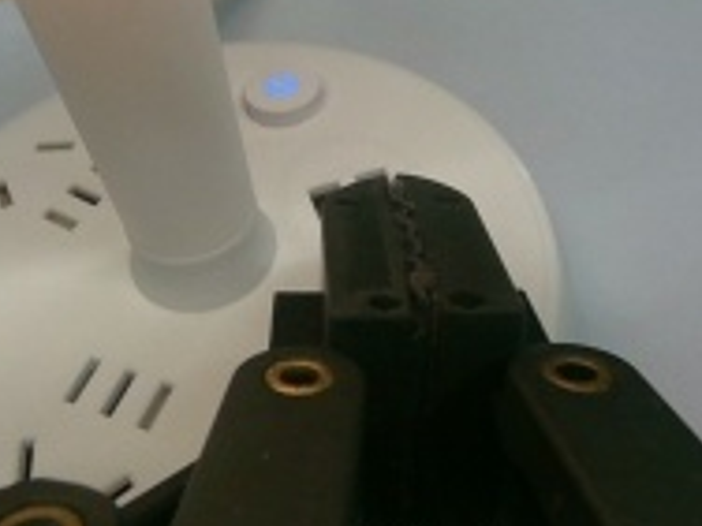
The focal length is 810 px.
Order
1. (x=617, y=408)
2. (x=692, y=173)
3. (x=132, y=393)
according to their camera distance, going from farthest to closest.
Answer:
1. (x=692, y=173)
2. (x=132, y=393)
3. (x=617, y=408)

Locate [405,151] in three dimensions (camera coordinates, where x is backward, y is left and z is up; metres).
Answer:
(-0.148, -0.010, 0.021)

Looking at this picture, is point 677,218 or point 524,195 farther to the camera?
point 677,218

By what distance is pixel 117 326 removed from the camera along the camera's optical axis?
12.8 cm

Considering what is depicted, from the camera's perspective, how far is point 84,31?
0.09 meters

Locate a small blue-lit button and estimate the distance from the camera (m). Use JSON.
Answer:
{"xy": [281, 87], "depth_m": 0.156}

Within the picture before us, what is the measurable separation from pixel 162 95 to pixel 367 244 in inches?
1.29

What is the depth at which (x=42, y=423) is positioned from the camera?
0.12 m

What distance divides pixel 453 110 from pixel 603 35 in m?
0.08

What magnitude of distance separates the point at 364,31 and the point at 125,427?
0.14m

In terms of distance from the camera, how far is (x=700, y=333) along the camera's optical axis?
155mm

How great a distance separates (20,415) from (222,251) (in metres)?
0.04

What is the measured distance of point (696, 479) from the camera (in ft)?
0.20

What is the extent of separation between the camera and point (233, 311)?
12.9cm

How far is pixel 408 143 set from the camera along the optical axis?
5.87 inches

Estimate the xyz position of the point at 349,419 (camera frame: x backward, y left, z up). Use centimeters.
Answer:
(-6.8, 0.0, -1.3)

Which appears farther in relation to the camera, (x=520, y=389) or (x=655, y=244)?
(x=655, y=244)

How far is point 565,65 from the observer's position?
0.669ft
